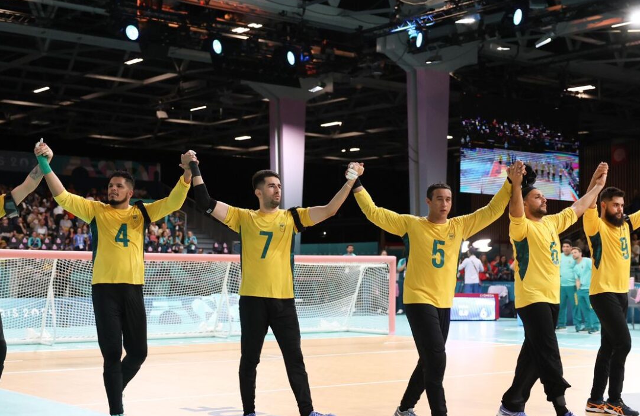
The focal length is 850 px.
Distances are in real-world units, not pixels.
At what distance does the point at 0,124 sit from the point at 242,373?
1366 inches

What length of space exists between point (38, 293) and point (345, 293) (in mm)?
6471

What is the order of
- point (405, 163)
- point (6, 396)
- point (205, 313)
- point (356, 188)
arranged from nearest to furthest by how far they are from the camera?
point (356, 188)
point (6, 396)
point (205, 313)
point (405, 163)

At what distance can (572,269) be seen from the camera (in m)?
18.6

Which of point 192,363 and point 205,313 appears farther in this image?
point 205,313

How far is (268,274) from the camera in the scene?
6.38 meters

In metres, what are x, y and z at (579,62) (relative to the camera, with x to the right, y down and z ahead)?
(7.77, -4.36, 25.47)

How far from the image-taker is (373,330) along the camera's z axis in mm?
17195

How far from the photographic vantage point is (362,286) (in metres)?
17.8

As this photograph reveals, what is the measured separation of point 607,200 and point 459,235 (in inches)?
73.6

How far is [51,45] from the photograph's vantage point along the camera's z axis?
985 inches

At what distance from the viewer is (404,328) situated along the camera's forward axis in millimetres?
18912

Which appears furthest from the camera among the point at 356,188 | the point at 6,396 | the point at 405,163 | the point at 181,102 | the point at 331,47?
the point at 405,163

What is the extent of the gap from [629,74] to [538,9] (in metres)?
10.7

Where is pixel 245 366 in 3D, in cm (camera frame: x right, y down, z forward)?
(-56, 120, 640)

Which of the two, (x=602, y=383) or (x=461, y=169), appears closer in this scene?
(x=602, y=383)

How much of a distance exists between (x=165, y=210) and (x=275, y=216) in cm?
87

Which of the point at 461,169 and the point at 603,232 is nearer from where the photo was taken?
the point at 603,232

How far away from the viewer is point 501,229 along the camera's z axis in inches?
1610

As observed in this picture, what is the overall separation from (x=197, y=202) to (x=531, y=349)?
2963 mm

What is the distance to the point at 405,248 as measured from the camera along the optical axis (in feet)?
22.3

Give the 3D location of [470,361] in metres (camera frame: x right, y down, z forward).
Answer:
(2.14, 2.18, 12.08)

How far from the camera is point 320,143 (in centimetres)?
4223
